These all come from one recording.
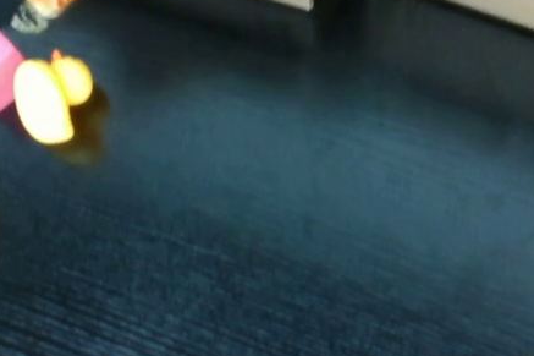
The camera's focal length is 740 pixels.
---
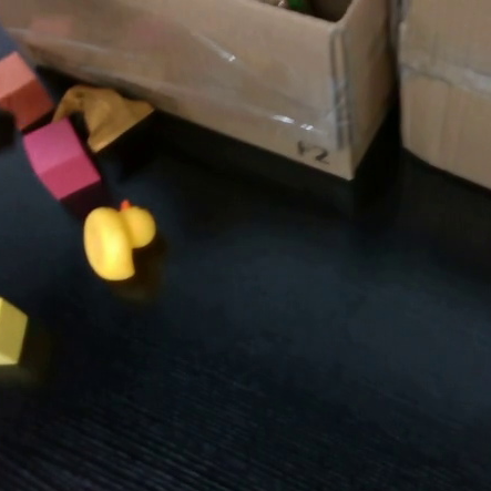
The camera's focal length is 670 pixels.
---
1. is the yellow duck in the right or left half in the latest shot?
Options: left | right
left
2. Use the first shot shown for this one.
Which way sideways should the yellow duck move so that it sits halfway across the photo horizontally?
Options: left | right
right
